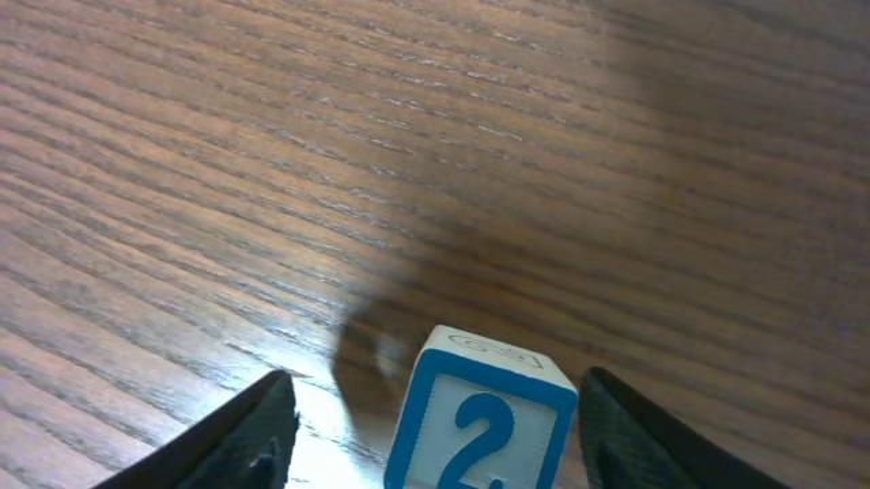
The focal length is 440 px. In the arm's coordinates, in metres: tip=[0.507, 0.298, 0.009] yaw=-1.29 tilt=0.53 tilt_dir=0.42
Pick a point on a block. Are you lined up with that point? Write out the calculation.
Block: at (491, 395)
Where the gripper would land: (430, 404)
Error right in the image ≈ 0.012 m
Error up in the image ≈ 0.006 m
Image right, in the arm's axes = (cos(yaw), sin(yaw)) = (cos(-1.29), sin(-1.29)) = (0.277, -0.961)
Image up, in the arm's axes = (-sin(yaw), cos(yaw)) = (0.961, 0.277)
Move = error right × image right + error up × image up = 0.012 × (0.277, -0.961) + 0.006 × (0.961, 0.277) = (0.009, -0.010) m
New position = tip + move = (0.507, 0.298) + (0.009, -0.010) = (0.516, 0.288) m
Length of the move = √(0.009² + (-0.010)²) = 0.013 m
Lined up (within 0.02 m)? 0.013 < 0.02, so yes
